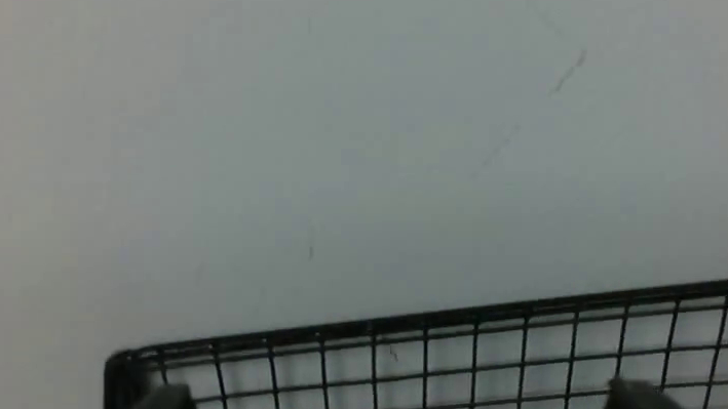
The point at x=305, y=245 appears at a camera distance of 14.4 in.
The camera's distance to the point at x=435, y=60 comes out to 13.0 in.
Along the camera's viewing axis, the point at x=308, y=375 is 15.7 in out.
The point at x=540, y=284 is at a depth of 15.1 in.
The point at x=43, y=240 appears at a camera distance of 13.9 in.
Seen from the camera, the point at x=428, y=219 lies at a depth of 14.3 in.
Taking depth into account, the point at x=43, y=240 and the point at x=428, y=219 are 5.8 in apart.
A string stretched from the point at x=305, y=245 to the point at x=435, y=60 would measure 3.6 in.
